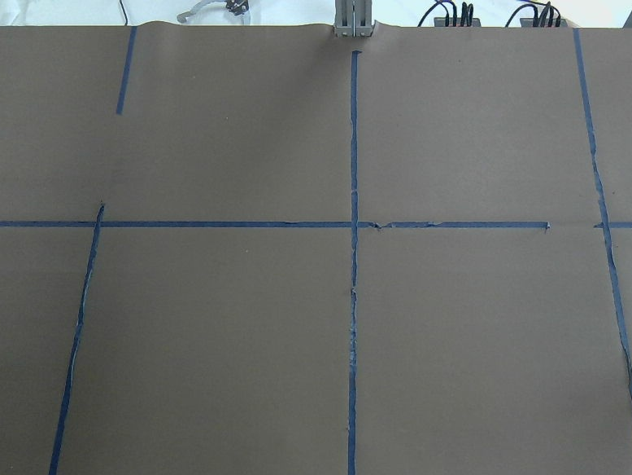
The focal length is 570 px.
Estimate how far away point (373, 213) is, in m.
0.90
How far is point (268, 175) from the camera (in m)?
0.93
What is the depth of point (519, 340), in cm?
83.3
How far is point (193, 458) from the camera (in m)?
0.77
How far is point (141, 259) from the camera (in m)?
0.87
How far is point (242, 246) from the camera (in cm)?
88.8
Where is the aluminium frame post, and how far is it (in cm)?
(352, 18), 99.1 cm
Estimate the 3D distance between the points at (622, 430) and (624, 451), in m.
0.03
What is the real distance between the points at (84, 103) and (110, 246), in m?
0.28
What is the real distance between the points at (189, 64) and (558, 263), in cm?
72.2
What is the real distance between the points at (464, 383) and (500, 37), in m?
0.64
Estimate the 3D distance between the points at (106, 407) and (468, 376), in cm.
51.1
